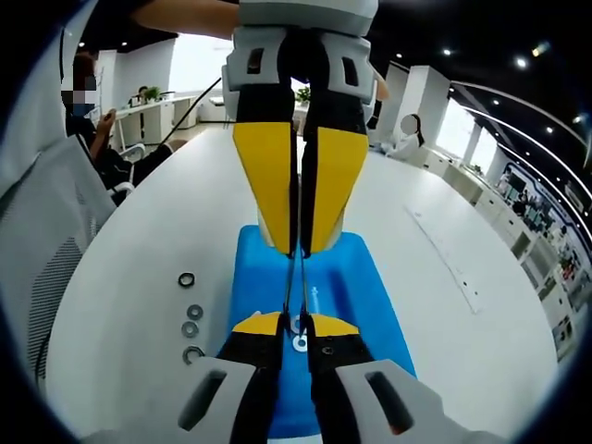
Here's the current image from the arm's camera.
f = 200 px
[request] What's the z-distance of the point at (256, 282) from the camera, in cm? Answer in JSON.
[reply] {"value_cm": 19.1}
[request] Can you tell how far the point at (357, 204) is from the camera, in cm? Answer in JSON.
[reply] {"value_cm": 36.4}
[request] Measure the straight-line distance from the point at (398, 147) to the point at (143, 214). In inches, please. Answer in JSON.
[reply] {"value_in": 87.7}
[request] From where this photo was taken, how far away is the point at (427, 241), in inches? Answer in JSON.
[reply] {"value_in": 12.5}
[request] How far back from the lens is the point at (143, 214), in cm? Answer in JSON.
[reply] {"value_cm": 22.8}
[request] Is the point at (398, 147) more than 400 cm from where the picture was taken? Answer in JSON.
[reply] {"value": false}
